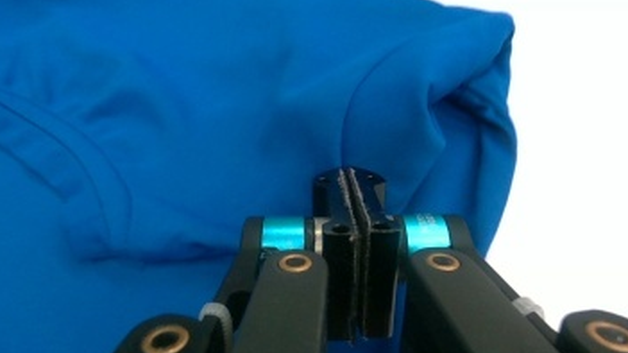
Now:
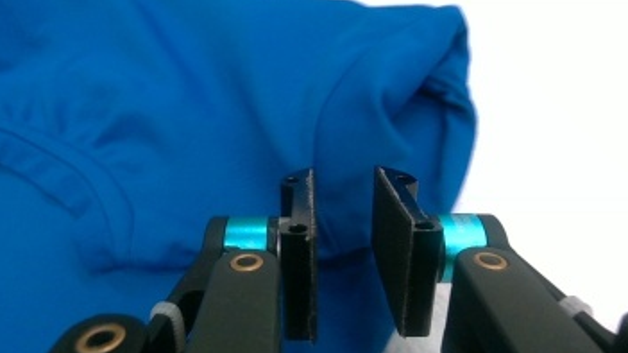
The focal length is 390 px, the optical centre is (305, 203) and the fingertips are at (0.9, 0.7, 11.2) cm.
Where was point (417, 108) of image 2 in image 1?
[451, 121]
